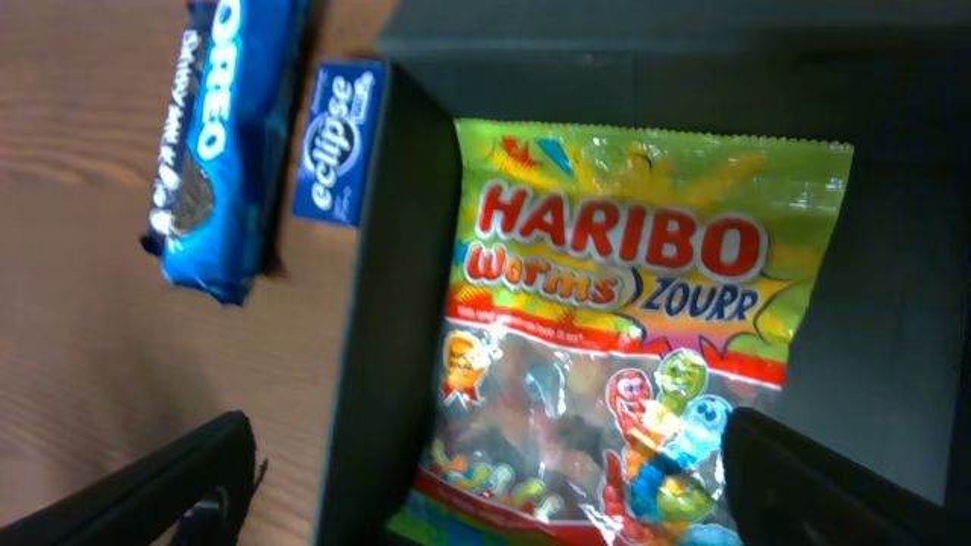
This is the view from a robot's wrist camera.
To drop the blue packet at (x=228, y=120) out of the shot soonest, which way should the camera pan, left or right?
right
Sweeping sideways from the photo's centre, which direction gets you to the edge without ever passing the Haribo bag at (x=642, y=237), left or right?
left
